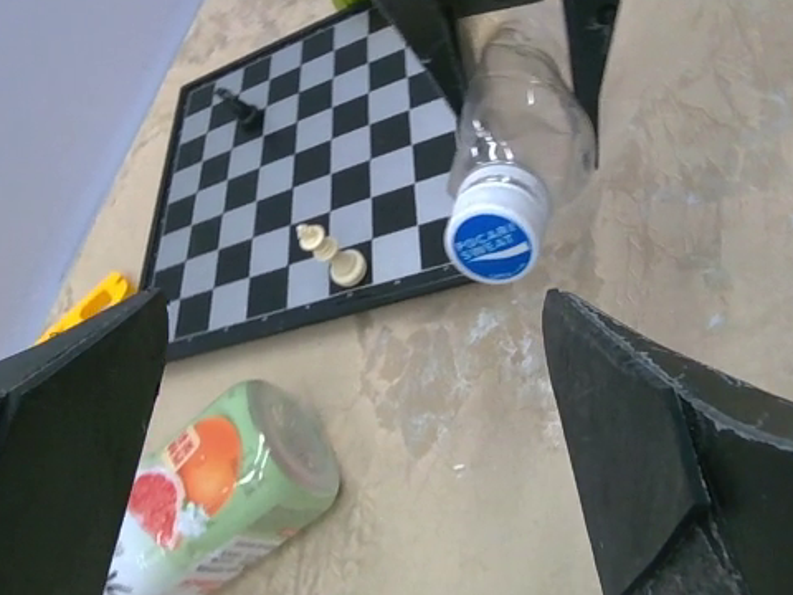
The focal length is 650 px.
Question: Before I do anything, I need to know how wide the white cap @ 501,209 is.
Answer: 28 millimetres.

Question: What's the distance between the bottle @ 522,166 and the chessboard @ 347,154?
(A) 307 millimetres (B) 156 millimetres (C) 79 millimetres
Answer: A

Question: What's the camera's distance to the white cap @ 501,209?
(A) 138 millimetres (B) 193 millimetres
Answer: B

